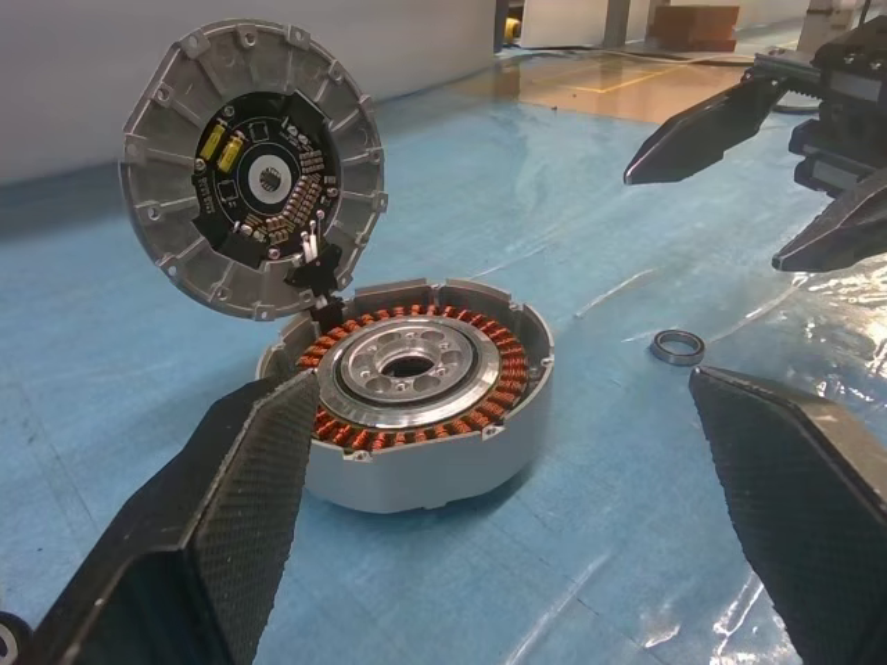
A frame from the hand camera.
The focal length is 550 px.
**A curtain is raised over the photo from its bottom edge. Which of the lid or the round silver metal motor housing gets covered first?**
the round silver metal motor housing

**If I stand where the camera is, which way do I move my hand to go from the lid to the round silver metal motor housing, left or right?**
right

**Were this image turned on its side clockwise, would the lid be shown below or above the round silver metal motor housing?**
above

